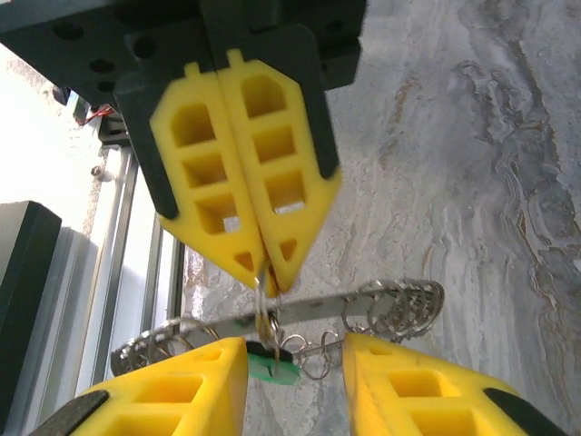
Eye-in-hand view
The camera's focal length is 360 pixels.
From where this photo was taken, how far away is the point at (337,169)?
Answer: 9.5 cm.
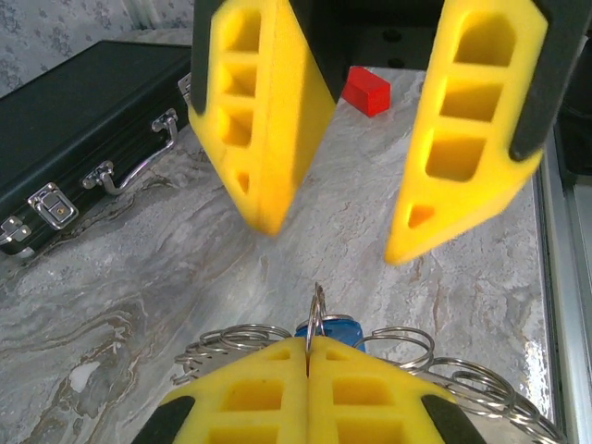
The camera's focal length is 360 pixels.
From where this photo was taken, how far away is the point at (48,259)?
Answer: 33.3 cm.
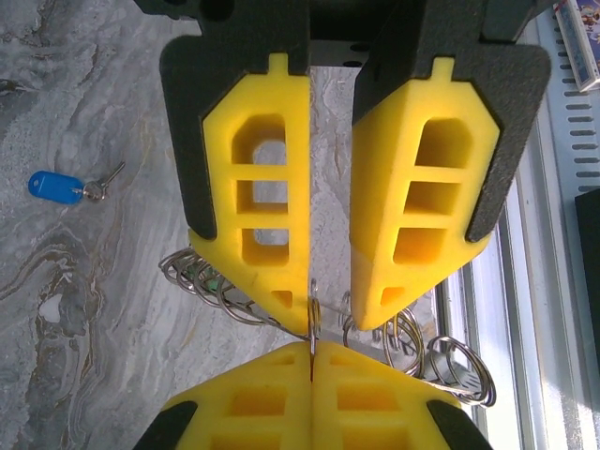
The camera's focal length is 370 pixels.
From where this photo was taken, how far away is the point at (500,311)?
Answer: 26.0 cm.
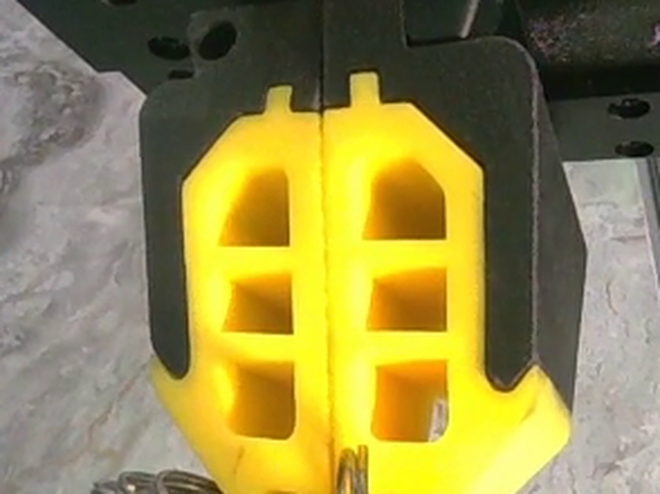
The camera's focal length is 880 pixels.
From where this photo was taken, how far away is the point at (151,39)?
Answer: 13.3 cm.
